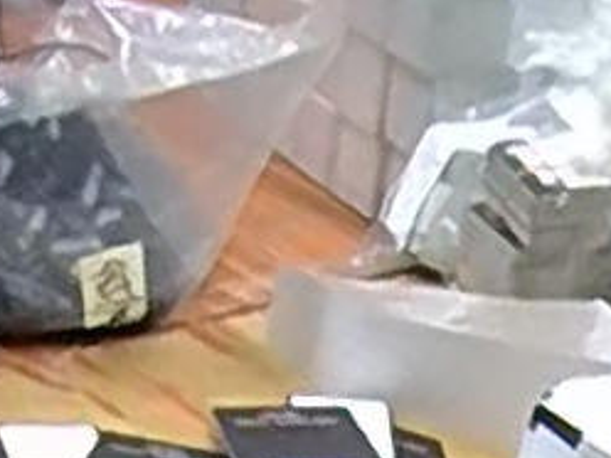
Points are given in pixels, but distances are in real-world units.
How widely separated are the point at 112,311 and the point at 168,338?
0.089 ft

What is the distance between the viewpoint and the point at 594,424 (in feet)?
1.70

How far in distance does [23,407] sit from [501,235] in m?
0.20

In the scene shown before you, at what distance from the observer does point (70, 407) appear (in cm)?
57.8

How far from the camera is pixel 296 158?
84.4 centimetres

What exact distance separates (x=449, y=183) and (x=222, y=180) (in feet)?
0.40

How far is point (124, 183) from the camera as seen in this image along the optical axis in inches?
27.04

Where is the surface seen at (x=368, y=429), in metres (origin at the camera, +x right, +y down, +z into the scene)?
(0.022, 0.070, 0.572)

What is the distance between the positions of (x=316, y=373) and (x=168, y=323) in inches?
3.08

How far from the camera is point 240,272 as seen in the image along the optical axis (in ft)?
2.39

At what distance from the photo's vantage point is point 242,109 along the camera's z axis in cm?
59.3

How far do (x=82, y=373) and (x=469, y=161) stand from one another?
7.64 inches

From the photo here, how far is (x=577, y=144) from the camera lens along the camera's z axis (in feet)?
2.20

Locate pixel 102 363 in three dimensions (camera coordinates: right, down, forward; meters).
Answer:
(-0.077, 0.051, 0.614)

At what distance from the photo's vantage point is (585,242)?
2.125ft

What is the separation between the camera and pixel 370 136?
0.81m

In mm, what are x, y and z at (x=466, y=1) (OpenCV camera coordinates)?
(69, -98, 729)
